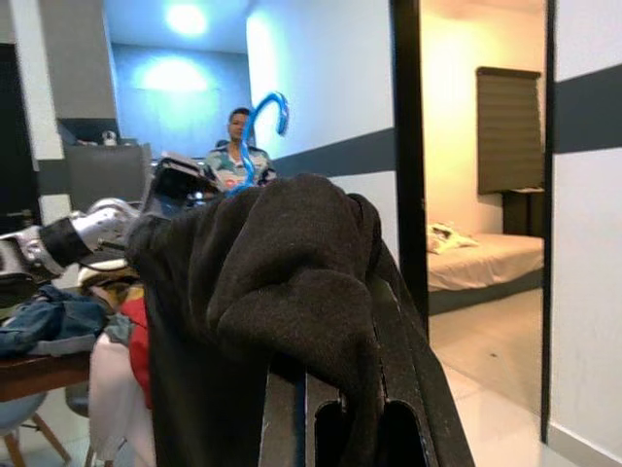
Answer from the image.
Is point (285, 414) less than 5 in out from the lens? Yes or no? yes
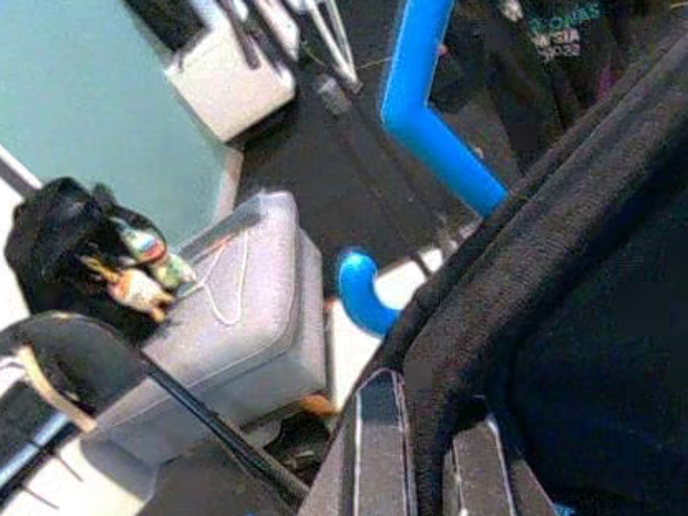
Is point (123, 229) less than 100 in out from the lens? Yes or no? yes
